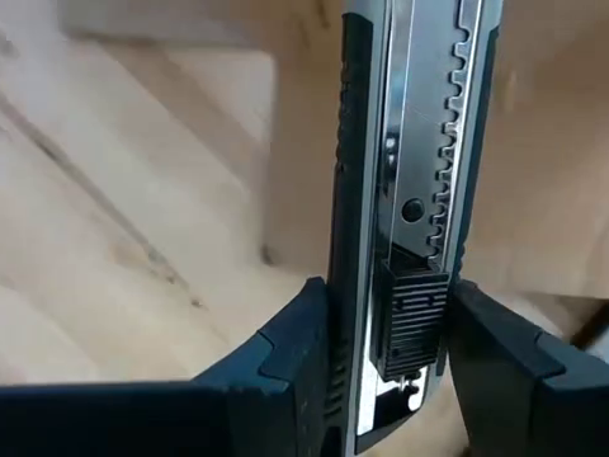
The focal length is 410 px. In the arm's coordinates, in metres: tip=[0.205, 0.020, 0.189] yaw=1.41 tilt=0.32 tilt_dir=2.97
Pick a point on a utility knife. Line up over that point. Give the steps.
Utility knife: at (409, 191)
Going straight down, the gripper lands at: (394, 297)
Error right in the picture ≈ 0.002 m
Error up in the picture ≈ 0.028 m
Picture right, in the arm's axes = (cos(yaw), sin(yaw)) = (cos(1.41), sin(1.41)) = (0.160, 0.987)
Picture up, in the arm's axes = (-sin(yaw), cos(yaw)) = (-0.987, 0.160)
Move = error right * picture right + error up * picture up = 0.002 * (0.160, 0.987) + 0.028 * (-0.987, 0.160) = (-0.027, 0.006) m
Goal = tip + move = (0.205, 0.020) + (-0.027, 0.006) = (0.178, 0.026) m
Distance to move = sqrt((-0.027)^2 + 0.006^2) = 0.028 m
Lined up before the move (within 0.02 m)? 0.028 >= 0.02, so no
